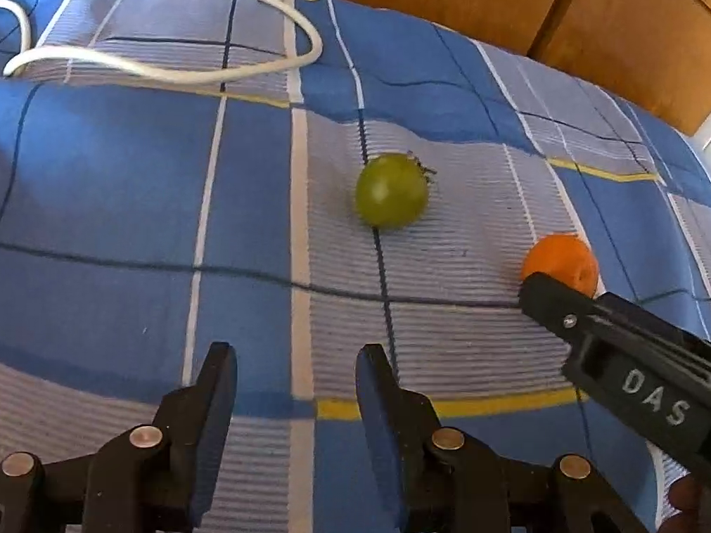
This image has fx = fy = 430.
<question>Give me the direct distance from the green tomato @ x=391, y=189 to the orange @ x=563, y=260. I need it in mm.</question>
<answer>85 millimetres</answer>
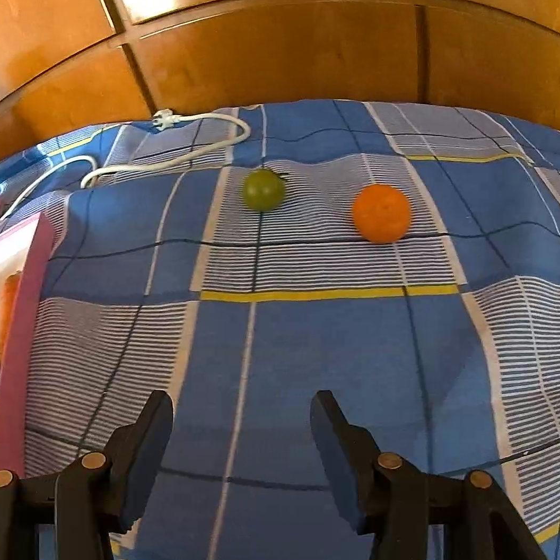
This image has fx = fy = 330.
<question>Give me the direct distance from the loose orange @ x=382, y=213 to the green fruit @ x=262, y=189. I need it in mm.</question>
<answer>90 millimetres</answer>
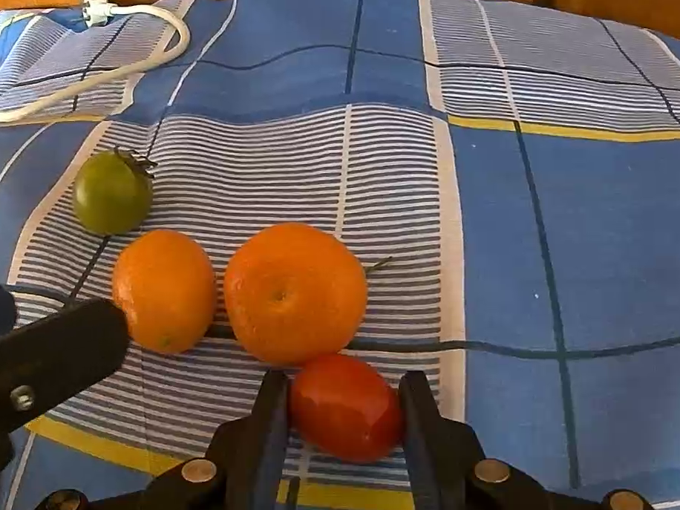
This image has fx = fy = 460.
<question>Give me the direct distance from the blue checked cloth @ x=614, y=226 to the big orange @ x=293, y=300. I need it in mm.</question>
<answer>123 millimetres</answer>
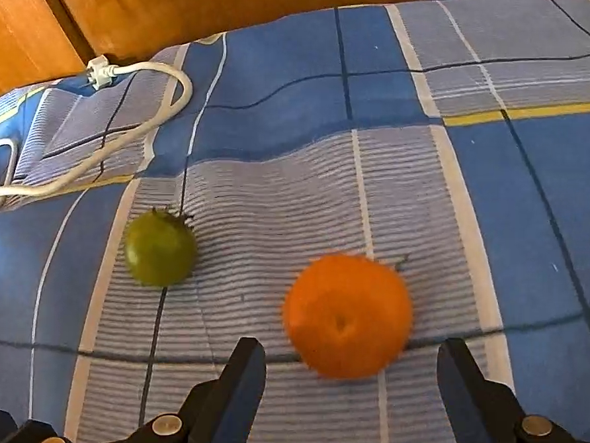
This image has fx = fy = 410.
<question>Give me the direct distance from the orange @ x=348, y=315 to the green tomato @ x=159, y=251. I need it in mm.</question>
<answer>88 millimetres</answer>
